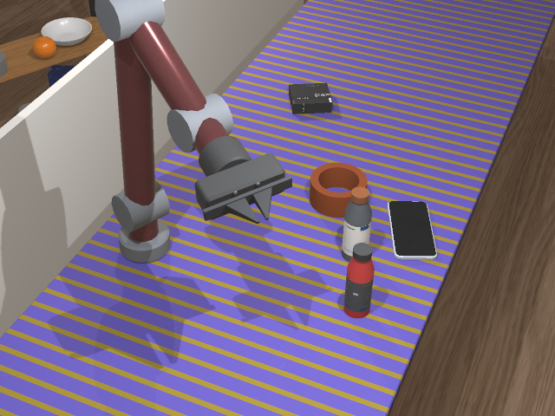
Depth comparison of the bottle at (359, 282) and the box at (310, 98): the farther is the box.
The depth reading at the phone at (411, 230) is 158 cm.
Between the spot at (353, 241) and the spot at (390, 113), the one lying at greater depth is the spot at (390, 113).
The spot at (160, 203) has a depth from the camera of 147 cm.
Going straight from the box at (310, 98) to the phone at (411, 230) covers 44 cm.
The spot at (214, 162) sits 121 cm from the camera.
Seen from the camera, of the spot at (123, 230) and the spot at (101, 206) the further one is the spot at (101, 206).
